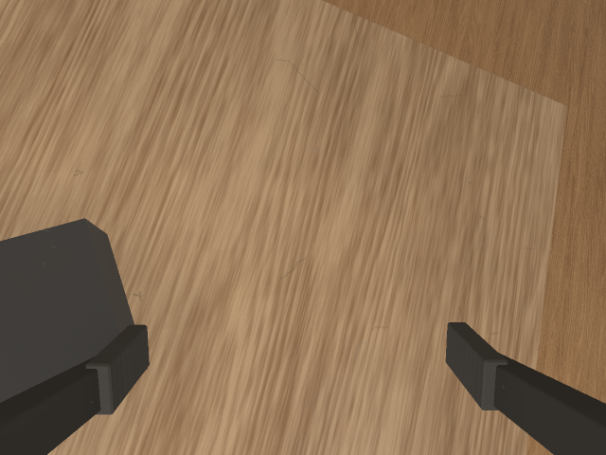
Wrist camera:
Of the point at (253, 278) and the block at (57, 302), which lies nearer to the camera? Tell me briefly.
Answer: the block at (57, 302)
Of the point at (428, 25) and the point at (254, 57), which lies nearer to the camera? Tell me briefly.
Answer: the point at (254, 57)
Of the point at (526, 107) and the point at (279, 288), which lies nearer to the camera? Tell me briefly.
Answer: the point at (279, 288)
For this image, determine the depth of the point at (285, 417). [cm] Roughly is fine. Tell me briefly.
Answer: It's about 17 cm away.
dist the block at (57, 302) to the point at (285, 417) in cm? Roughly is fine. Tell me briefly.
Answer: Estimated: 10 cm.
